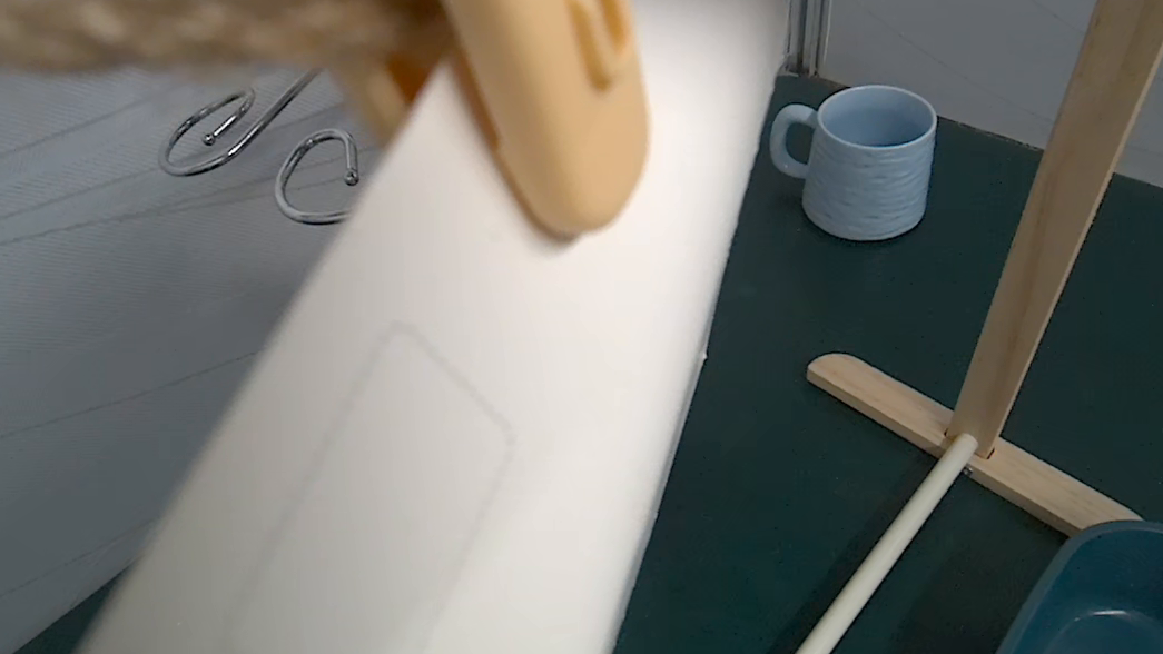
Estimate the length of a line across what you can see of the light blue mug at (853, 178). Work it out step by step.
True size ≈ 12.2 cm
Opposite edges: (853, 87), (853, 239)
Size in the image = 239 - 87 = 152 px
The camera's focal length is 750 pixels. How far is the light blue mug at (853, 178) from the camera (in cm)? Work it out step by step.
Distance from the camera = focal length * true size / size in the image = 750 * 12.2 / 152 = 60.2 cm
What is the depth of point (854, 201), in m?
0.62
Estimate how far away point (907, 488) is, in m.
0.48
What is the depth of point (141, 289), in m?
0.45
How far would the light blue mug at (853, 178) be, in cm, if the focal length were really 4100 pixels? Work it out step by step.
Distance from the camera = focal length * true size / size in the image = 4100 * 12.2 / 152 = 329.1 cm
